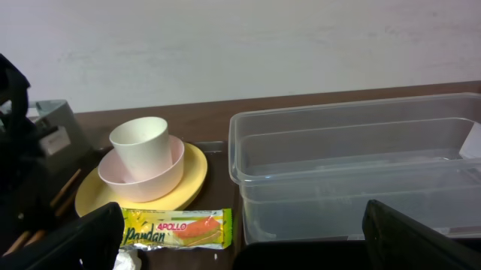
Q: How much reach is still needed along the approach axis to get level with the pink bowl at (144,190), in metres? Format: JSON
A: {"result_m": 0.182}
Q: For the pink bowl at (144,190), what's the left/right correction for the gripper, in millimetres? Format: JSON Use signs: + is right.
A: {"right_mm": -122}
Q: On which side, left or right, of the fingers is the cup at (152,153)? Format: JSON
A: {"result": "left"}
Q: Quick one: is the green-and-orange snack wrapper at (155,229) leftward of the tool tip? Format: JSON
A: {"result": true}
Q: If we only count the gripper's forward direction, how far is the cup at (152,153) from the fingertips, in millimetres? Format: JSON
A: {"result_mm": 199}
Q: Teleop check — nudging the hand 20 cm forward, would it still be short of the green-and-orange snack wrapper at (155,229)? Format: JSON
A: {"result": false}
